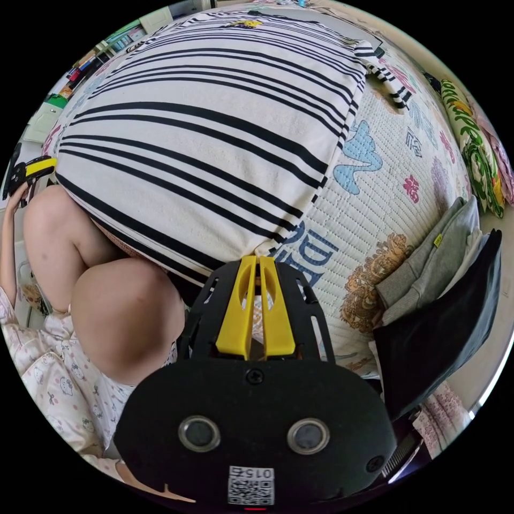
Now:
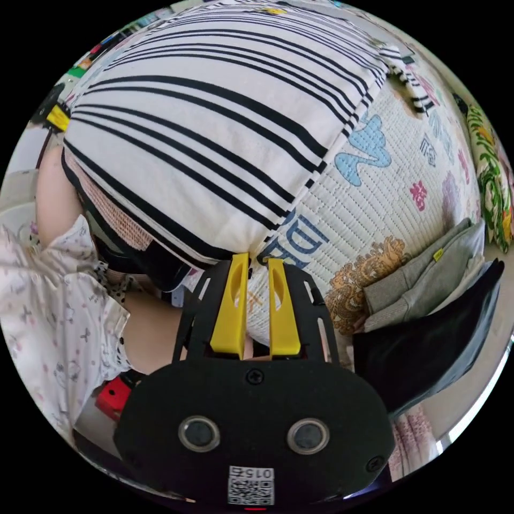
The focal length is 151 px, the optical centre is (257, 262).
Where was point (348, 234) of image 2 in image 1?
[355, 239]
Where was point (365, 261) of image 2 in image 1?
[373, 260]
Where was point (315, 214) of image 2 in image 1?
[322, 227]
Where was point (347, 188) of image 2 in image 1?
[347, 198]
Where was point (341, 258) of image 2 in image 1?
[352, 263]
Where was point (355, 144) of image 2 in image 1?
[349, 154]
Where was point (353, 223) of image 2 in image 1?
[357, 229]
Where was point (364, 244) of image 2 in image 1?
[370, 246]
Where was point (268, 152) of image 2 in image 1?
[277, 176]
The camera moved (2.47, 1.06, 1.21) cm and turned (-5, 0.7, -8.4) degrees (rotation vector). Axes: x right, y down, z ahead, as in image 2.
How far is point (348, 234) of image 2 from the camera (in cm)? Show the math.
In image 1: (355, 239)
Lens distortion: too large to triangulate
Estimated depth: about 20.6 cm
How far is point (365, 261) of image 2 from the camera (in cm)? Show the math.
In image 1: (373, 260)
Lens distortion: too large to triangulate
Estimated depth: about 22.1 cm
